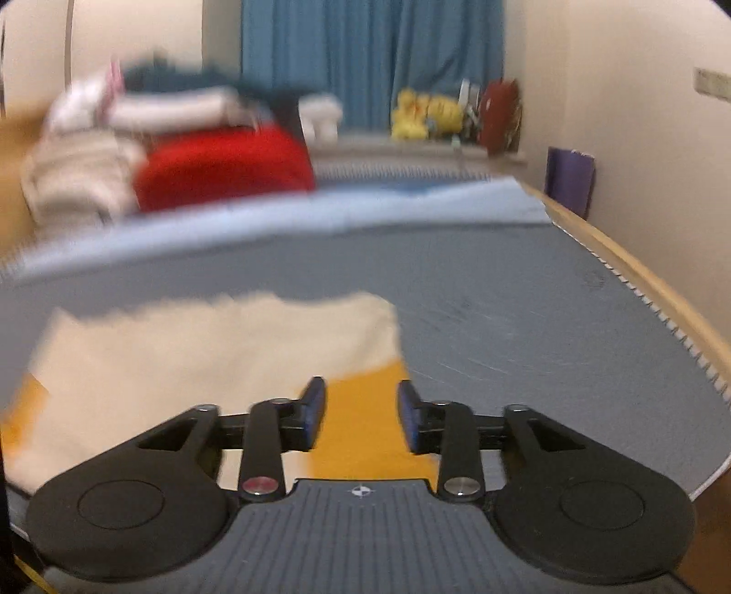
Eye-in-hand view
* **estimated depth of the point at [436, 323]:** 561mm
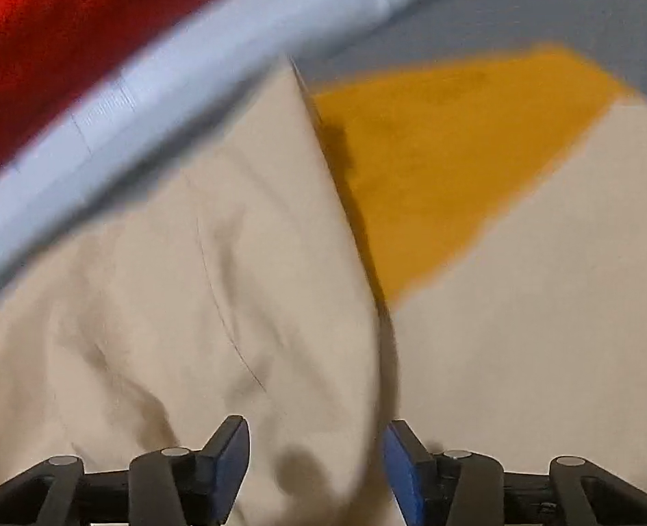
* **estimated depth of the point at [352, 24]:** 465mm
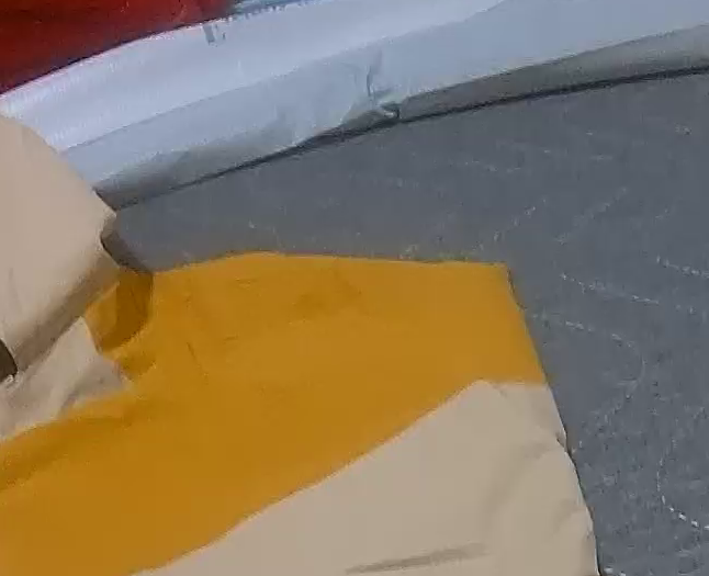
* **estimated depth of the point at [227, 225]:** 505mm
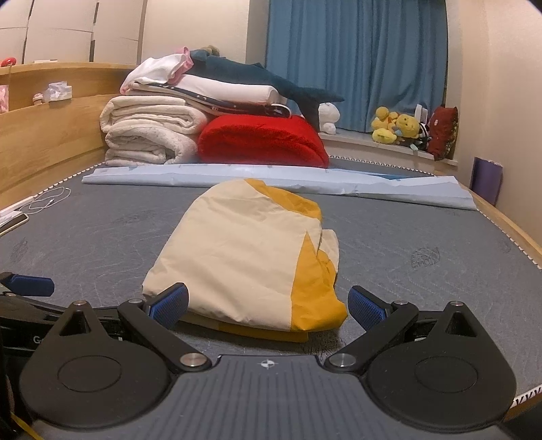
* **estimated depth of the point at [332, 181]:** 979mm
